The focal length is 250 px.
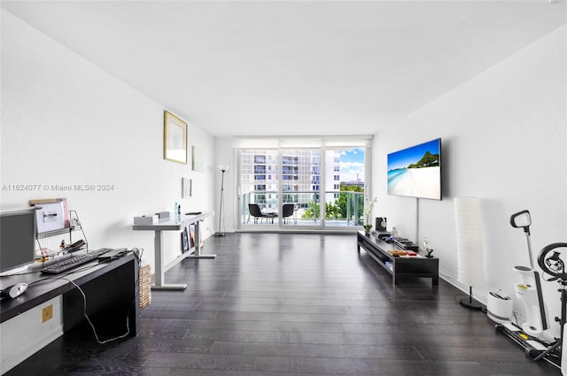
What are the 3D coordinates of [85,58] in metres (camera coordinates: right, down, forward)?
(-1.82, -1.19, 2.30)

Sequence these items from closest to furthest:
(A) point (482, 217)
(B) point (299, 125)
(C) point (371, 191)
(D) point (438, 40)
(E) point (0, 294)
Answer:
1. (E) point (0, 294)
2. (D) point (438, 40)
3. (A) point (482, 217)
4. (B) point (299, 125)
5. (C) point (371, 191)

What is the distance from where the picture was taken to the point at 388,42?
2.06 m

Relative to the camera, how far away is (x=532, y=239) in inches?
83.3

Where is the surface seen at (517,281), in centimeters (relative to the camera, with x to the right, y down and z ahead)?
(212, 85, 227)

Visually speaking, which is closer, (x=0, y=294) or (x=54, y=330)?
(x=0, y=294)

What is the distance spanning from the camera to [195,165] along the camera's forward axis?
494 cm

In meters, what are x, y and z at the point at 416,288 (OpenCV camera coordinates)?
(1.60, 1.21, 3.01)

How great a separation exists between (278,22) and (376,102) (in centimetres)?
226

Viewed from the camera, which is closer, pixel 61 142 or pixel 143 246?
pixel 61 142

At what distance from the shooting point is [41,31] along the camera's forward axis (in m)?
1.90

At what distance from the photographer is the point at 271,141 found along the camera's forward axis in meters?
6.27

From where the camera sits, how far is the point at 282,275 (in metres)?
3.40

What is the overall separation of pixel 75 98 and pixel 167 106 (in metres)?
1.58

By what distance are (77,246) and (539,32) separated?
13.3 ft

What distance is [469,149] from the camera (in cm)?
283

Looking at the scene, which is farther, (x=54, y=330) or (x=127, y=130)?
(x=127, y=130)

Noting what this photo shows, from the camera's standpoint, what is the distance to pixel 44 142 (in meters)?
1.94

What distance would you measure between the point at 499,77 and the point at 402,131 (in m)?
2.06

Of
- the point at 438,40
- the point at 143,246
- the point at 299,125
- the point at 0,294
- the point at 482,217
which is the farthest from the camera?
the point at 299,125

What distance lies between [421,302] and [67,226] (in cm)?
344

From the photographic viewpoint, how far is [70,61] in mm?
2160

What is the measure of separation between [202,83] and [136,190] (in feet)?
5.03
